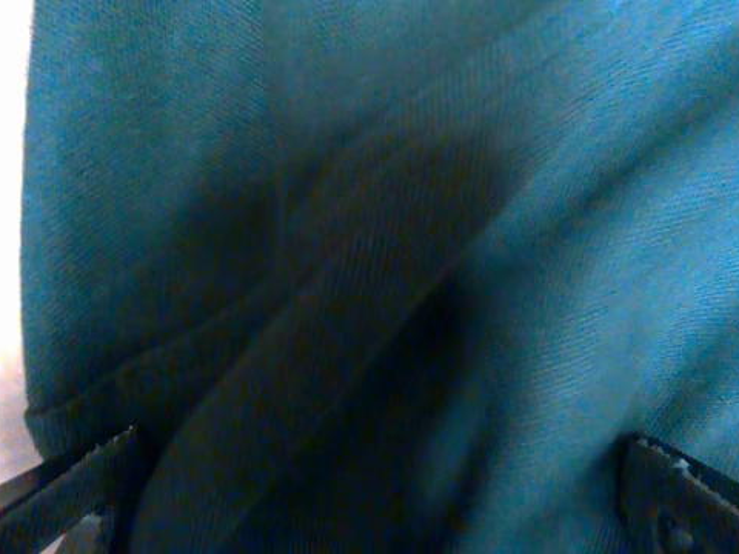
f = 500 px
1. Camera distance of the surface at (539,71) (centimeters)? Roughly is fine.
8 centimeters.
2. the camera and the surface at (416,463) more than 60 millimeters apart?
Yes.
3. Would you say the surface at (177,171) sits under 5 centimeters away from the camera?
No.
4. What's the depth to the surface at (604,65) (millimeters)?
82 millimeters.
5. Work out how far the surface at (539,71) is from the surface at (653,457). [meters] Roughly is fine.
0.07 meters.
